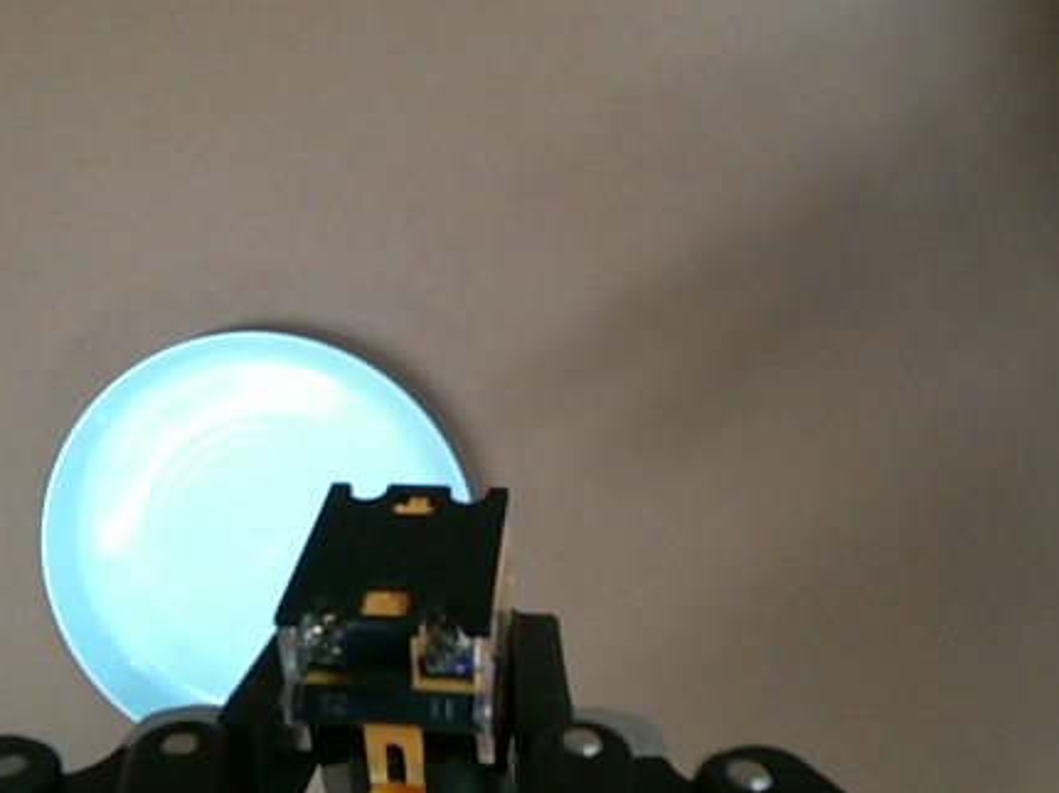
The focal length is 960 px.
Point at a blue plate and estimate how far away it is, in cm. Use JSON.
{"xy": [195, 476], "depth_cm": 40.5}
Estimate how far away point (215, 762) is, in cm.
11.3
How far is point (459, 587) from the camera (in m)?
0.127
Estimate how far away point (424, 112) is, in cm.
39.5
